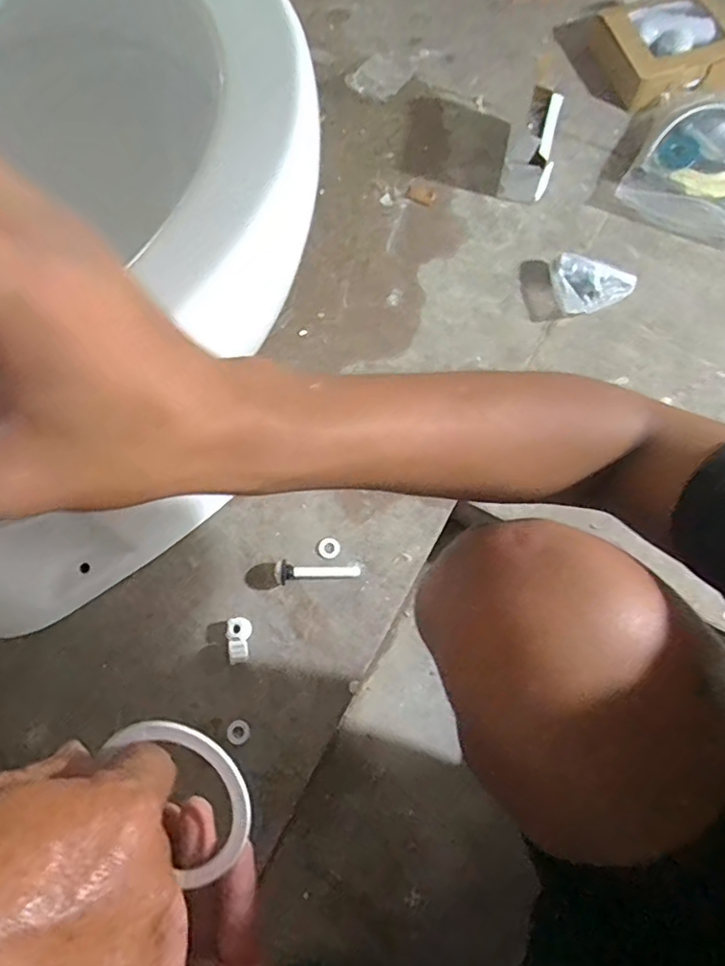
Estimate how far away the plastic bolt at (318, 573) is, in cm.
57.1
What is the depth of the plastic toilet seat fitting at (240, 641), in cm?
55.7
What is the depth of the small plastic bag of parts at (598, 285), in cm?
65.0
